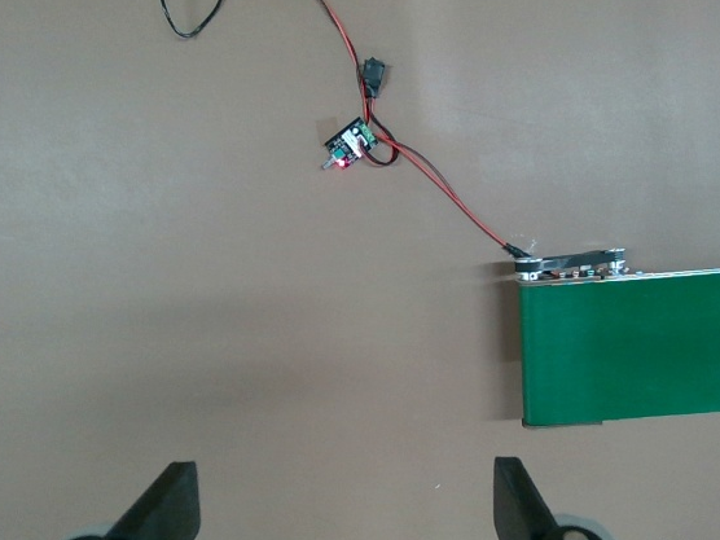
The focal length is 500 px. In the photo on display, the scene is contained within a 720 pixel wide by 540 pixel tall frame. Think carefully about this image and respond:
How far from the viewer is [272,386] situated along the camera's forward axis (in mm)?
598

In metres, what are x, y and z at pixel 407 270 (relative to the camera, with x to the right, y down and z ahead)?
(0.054, 0.000, 0.572)

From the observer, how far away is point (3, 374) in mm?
614

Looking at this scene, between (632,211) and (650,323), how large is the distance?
0.431ft

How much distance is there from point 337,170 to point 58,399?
435mm

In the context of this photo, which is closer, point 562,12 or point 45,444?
point 562,12

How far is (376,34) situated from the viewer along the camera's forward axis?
0.54 metres

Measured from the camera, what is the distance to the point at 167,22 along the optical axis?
0.55m

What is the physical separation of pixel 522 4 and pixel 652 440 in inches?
20.55

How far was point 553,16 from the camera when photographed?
52.8cm

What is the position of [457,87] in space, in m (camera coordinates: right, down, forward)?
(0.106, -0.198, 0.544)

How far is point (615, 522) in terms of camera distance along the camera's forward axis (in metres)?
0.60

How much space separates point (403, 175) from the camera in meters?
0.56

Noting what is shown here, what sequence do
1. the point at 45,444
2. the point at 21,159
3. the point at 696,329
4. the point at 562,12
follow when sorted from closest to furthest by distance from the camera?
the point at 696,329, the point at 562,12, the point at 21,159, the point at 45,444

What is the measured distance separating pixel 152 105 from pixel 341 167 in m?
0.22

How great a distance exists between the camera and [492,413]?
587mm

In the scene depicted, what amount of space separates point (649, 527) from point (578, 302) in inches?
13.11

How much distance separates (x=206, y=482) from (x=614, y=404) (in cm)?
48.3

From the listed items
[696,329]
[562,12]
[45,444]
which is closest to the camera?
[696,329]

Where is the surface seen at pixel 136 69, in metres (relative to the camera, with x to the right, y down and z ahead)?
(-0.244, -0.219, 0.561)

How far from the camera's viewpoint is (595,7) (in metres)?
0.52

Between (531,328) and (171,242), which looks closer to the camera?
(531,328)
